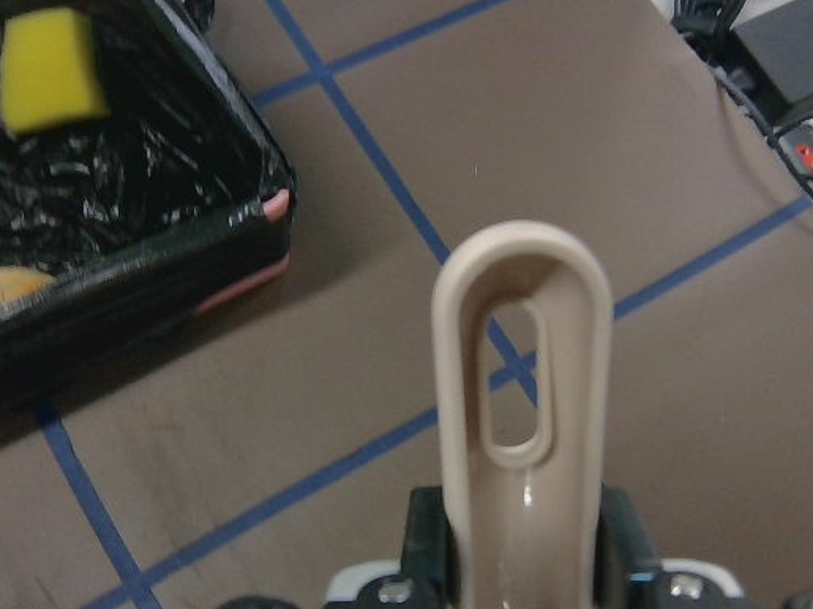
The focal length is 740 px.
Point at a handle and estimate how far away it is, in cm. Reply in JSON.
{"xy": [521, 500], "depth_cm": 15.0}
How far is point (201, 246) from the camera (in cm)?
33.5
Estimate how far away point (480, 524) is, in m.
0.151
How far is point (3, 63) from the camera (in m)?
0.414
